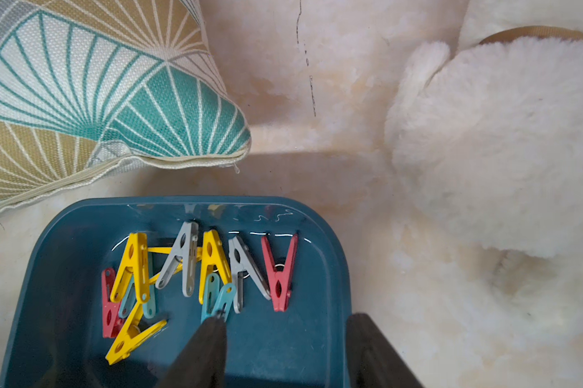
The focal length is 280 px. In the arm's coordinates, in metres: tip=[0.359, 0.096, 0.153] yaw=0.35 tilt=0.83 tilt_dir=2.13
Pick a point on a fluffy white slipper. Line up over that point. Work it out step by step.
Fluffy white slipper: pixel (517, 149)
Going straight down, the gripper lands at: (322, 308)
Gap right in the picture ≈ 0.104 m
Gap up in the picture ≈ 0.073 m
Picture right, in the arm's axes = (cos(yaw), sin(yaw)) = (cos(0.35), sin(0.35)) = (0.939, 0.343)
Picture up, in the arm's axes = (-sin(yaw), cos(yaw)) = (-0.343, 0.939)
Move = gap right × picture right + gap up × picture up = 0.104 × (0.939, 0.343) + 0.073 × (-0.343, 0.939) = (0.073, 0.104) m
Target = tip + move = (0.359, 0.096) + (0.073, 0.104) = (0.432, 0.200) m
Distance to move = √(0.073² + 0.104²) = 0.127 m
Lined up before moving (within 0.02 m)? 0.127 ≥ 0.02, so no
